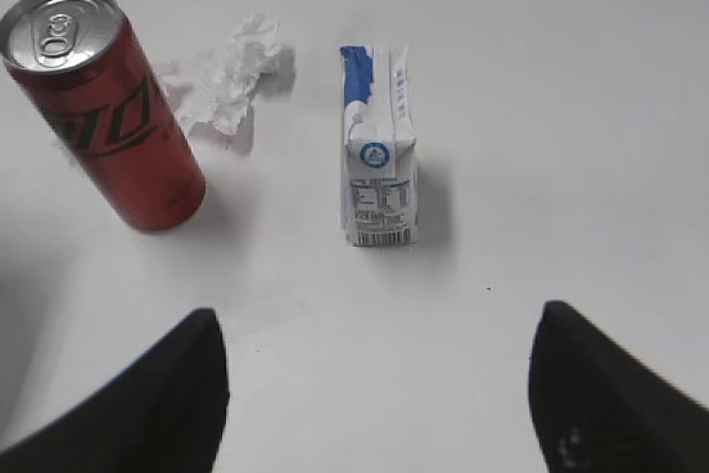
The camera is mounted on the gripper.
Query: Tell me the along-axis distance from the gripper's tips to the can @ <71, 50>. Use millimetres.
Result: ~180 millimetres.
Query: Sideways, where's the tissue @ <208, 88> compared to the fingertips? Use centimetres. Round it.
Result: Left 11 centimetres.
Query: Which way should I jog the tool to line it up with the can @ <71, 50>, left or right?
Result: Left.
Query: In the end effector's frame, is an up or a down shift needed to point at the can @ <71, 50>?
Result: Up.
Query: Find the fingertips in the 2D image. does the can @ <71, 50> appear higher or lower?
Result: Higher.
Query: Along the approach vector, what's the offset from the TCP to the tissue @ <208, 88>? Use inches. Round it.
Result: ~13 inches.
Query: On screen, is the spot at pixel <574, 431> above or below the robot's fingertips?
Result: Below.
